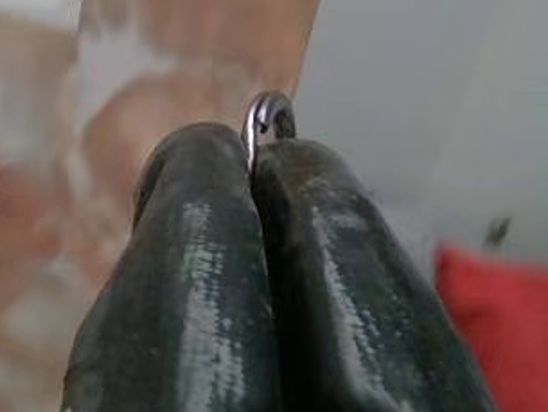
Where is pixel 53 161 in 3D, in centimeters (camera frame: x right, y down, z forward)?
(-8.0, -1.6, 25.5)

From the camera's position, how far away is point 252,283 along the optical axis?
0.064m

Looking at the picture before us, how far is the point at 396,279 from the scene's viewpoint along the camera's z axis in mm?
65

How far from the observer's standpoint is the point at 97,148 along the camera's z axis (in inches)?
10.45

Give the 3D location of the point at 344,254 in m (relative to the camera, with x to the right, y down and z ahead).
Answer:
(0.006, 0.004, 0.066)

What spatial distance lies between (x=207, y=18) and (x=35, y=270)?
0.116 metres

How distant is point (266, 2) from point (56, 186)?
0.113m

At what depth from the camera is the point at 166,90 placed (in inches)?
10.87

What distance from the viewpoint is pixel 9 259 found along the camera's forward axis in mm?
258

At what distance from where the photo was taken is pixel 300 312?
0.210ft

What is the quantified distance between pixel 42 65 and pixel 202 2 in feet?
0.225

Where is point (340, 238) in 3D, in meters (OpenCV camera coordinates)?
(0.006, 0.003, 0.068)

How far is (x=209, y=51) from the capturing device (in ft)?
0.926

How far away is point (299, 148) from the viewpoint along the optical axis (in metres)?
0.086

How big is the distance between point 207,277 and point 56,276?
0.748ft

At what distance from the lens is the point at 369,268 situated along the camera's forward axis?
6.5 cm
